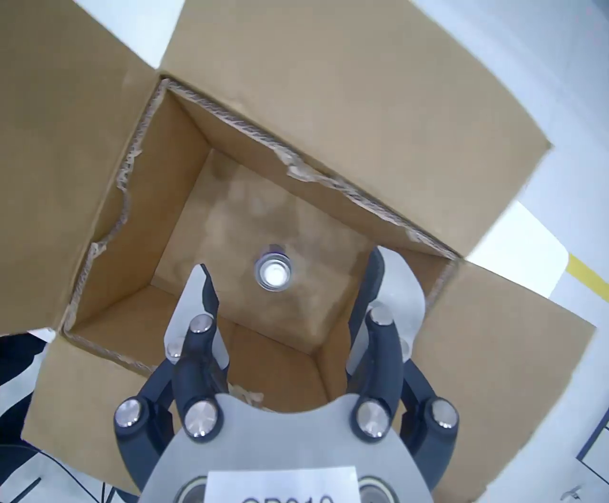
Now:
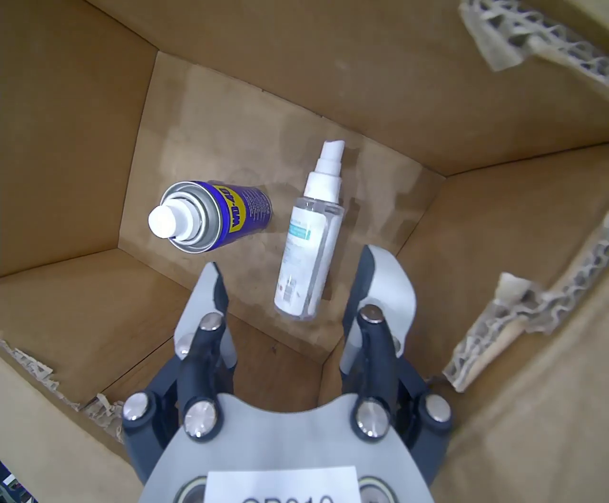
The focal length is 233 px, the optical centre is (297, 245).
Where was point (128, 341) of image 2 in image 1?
hidden
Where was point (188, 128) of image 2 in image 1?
[231, 202]
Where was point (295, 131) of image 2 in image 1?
[305, 213]
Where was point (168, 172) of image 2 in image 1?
[211, 230]
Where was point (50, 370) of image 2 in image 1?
hidden
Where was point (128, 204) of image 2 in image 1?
[170, 252]
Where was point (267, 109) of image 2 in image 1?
[289, 198]
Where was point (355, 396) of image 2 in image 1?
on the gripper
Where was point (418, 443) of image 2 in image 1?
on the gripper
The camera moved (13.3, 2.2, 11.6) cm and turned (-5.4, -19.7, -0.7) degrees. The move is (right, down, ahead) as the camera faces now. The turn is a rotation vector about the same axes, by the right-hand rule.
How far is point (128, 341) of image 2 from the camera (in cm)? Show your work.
Same point in image 1: hidden, so can't triangulate
Depth by eye ≈ 18.6 cm
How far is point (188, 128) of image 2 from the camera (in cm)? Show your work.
Same point in image 1: (231, 202)
Lens distortion: small
Corrected for the turn = (231, 202) rotated by (5.4, 19.7, 0.7) degrees = (313, 180)
Shift in x = 313 − 188 = 125 px
Pixels from centre = 313 − 297 = 16 px
Depth = (focal length × move right − pixels from centre × move ahead) ÷ shift = (233 × 13.3 − 16 × 11.6) ÷ 125 = (3098.9 − 185.6) ÷ 125 = 2913.3 ÷ 125 = 23.3 cm
